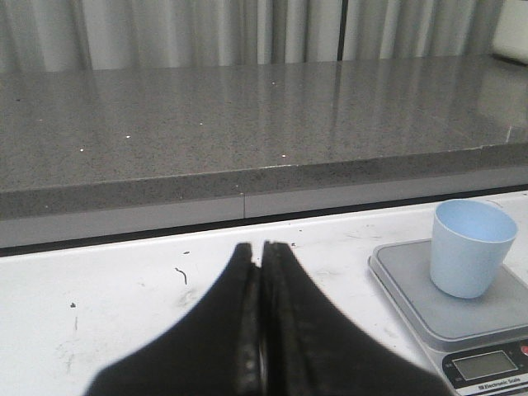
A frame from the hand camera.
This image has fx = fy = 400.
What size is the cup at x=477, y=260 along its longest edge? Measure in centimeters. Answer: 10.1 cm.
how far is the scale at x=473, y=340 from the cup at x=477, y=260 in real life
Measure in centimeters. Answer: 7.5 cm.
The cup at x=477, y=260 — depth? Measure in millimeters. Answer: 385 mm.
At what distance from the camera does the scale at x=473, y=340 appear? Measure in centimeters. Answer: 38.3 cm.
